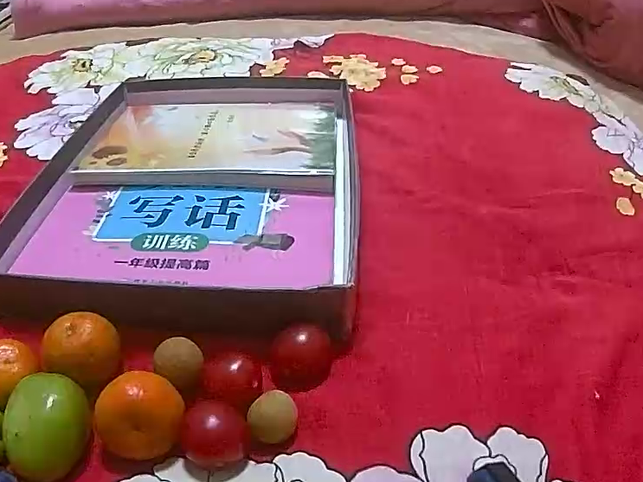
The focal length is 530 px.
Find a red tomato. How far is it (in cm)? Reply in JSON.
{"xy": [215, 430], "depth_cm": 23.0}
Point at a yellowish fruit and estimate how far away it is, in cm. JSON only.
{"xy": [273, 419], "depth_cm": 23.6}
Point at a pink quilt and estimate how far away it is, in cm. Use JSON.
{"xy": [623, 16], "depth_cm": 46.8}
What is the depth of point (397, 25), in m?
0.698
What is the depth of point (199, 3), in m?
0.747
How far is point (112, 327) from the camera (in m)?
0.271
